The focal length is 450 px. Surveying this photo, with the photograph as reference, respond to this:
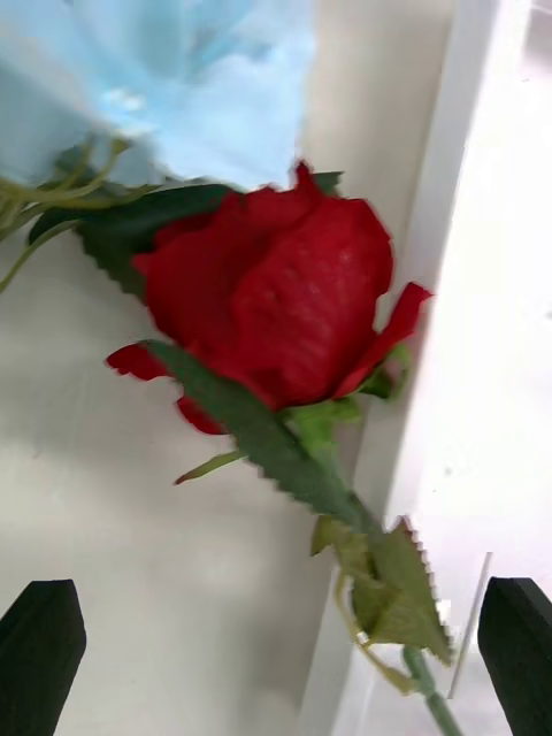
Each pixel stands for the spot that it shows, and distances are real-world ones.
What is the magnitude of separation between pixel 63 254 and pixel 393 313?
110mm

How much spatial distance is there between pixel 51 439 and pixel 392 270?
129mm

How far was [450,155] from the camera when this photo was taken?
0.450 ft

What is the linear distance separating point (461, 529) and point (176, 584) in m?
0.12

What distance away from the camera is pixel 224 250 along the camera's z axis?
0.392ft

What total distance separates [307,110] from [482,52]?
5.6 cm

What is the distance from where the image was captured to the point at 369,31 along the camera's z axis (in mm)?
158

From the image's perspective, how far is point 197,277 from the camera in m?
0.12

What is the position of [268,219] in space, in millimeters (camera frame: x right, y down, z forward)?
(0, -40, 121)

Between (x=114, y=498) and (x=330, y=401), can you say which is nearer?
(x=330, y=401)

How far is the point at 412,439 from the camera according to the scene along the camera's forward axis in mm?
146

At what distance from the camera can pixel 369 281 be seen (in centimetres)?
12.7

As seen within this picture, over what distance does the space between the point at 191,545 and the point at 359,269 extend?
12.2 centimetres

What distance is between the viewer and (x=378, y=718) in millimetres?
197

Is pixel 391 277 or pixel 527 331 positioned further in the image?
pixel 527 331

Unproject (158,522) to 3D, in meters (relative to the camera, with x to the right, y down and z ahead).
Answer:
(-0.043, 0.058, 0.171)

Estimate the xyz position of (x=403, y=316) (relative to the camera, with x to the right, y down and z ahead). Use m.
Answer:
(0.039, -0.015, 0.132)

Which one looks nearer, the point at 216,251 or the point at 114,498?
the point at 216,251

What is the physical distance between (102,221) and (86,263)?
21 millimetres

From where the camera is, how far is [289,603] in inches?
7.36

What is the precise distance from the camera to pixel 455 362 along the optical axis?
17.7 centimetres
